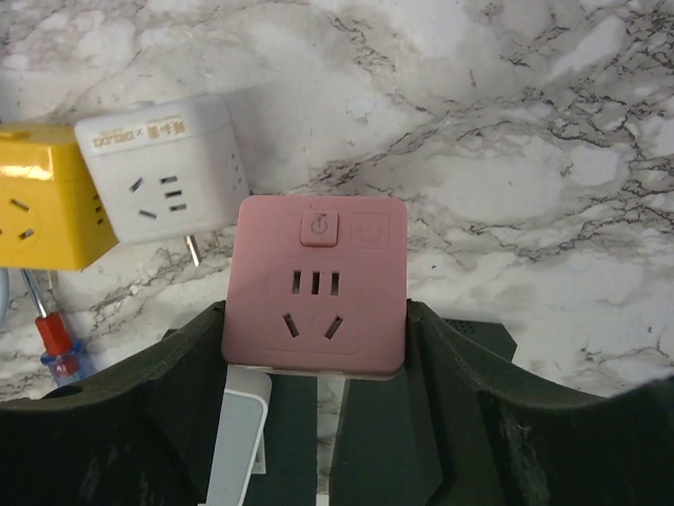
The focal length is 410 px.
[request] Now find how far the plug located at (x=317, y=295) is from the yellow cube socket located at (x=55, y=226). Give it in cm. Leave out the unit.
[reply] 13.3
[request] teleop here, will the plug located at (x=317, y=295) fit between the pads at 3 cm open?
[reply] no
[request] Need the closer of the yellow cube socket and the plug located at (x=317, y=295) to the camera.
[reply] plug
